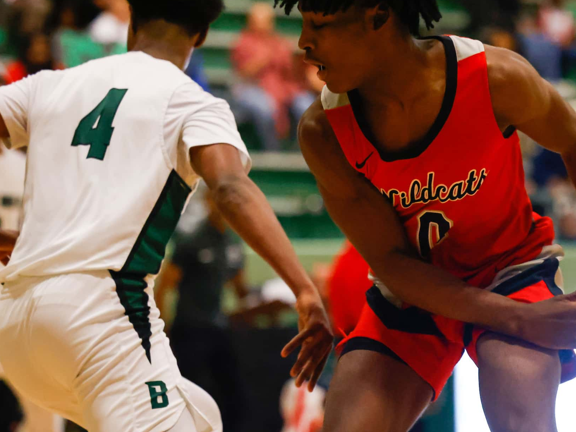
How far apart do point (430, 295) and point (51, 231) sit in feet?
3.58

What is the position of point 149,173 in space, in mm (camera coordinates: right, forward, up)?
(-395, 6297, 121)

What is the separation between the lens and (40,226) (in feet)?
20.6

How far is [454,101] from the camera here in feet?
19.4

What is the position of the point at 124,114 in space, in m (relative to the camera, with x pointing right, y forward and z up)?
(-0.47, 6.36, 0.29)

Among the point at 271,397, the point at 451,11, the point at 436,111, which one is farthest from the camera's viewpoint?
the point at 451,11

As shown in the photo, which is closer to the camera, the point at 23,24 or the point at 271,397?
the point at 271,397

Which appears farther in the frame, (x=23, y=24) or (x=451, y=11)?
(x=451, y=11)

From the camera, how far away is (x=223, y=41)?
25220mm

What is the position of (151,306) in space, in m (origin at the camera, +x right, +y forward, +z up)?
(-0.39, 6.31, -0.26)

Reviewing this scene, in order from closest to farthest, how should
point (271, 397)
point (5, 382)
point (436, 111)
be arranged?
point (436, 111), point (5, 382), point (271, 397)

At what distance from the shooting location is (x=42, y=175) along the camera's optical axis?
251 inches

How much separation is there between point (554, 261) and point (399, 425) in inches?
28.7

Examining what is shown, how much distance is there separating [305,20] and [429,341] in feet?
3.57

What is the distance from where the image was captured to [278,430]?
55.4ft

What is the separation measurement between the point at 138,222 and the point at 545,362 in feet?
4.06

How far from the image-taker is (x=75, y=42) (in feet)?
63.9

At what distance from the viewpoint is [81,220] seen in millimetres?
6185

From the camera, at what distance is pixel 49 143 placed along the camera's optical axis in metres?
6.42

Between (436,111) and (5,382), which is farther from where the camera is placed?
(5,382)

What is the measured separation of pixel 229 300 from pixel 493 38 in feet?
19.0

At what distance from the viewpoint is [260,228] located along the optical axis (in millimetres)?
5795

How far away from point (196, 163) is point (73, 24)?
14.4 meters
